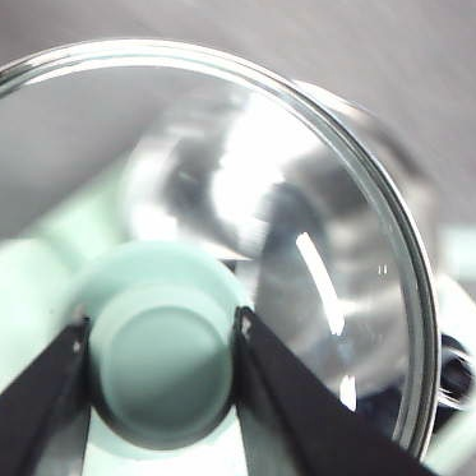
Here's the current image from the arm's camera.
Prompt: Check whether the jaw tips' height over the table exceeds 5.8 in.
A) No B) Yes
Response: B

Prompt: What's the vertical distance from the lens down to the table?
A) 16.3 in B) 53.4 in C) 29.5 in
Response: A

